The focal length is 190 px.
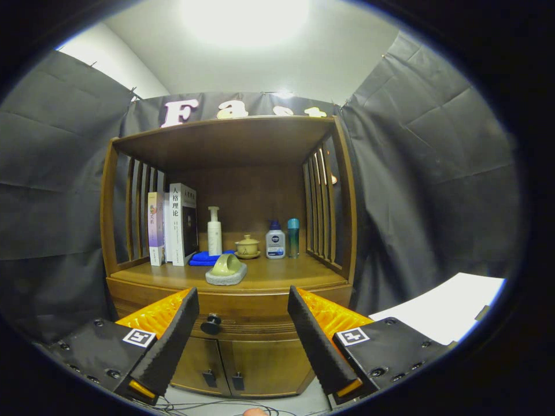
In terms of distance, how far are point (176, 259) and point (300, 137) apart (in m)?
0.517

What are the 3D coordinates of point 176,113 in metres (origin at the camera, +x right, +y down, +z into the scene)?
(-0.810, -0.946, 1.254)

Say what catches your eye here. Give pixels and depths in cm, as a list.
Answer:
- lotion bottle [275,241]: 59.4 cm
- wooden cabinet [230,300]: 30.2 cm
- blue cloth [204,257]: 50.3 cm
- round dark knob [211,323]: 25.6 cm
- white pump bottle [214,231]: 56.7 cm
- grey stone block [226,270]: 34.9 cm

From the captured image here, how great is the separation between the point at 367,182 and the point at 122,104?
2.071m

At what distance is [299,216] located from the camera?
0.704 meters

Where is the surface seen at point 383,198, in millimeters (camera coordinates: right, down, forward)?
(669, -74, 1055)

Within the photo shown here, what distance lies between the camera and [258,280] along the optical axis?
14.86 inches

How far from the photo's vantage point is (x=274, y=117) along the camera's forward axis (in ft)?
1.218

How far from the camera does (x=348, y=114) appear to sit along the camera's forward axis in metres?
1.606

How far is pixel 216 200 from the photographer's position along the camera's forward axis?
685 millimetres

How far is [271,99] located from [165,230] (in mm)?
1767

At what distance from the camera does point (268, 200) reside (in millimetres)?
702

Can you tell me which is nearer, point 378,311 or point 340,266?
point 340,266

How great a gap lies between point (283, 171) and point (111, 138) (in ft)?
4.151

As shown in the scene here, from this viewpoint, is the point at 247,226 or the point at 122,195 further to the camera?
the point at 122,195

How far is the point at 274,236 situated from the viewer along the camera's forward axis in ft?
1.955

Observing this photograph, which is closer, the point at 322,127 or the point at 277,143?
the point at 322,127

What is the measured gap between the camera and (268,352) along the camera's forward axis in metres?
0.286
